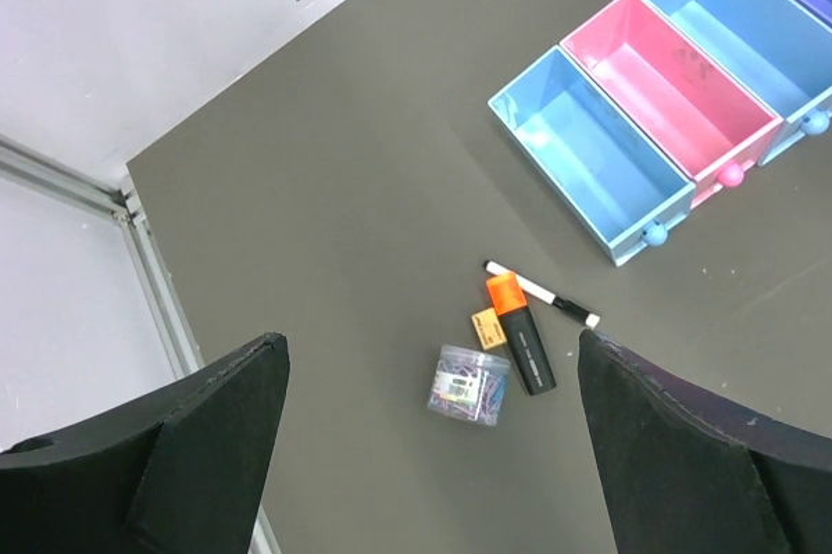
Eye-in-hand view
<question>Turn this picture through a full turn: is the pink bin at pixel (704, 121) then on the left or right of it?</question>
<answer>right</answer>
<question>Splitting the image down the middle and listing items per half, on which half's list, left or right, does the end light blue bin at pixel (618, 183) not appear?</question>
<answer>left</answer>
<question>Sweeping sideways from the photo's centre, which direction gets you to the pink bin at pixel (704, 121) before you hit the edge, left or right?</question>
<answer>right</answer>
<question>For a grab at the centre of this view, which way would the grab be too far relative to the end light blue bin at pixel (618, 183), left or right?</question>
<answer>left</answer>
